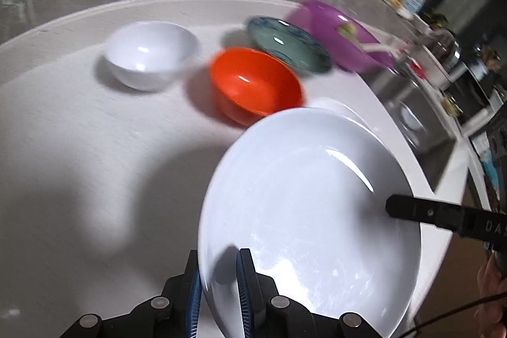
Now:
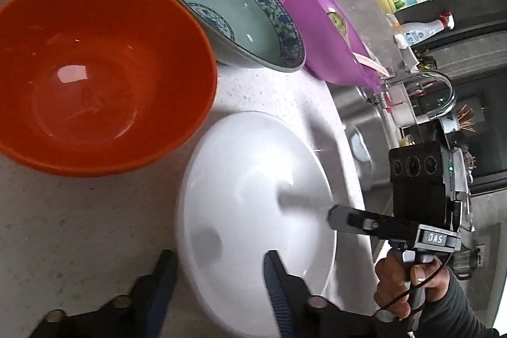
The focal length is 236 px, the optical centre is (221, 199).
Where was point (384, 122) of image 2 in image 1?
[422, 89]
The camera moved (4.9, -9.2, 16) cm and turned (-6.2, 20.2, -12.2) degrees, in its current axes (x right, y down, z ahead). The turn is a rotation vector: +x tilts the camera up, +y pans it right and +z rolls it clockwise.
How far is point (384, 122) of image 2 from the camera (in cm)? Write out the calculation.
Match in image 1: (422, 89)
Lens distortion: too large to triangulate
Depth ≈ 67.8 cm
